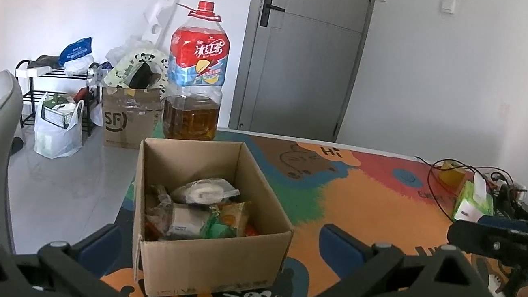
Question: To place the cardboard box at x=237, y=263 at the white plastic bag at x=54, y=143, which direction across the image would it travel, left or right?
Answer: Left

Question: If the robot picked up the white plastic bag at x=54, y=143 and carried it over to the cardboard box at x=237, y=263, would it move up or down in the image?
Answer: Down

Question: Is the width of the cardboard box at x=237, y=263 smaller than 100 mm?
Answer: No

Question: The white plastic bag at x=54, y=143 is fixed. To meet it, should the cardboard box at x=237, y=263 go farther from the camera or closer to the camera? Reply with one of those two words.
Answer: Farther

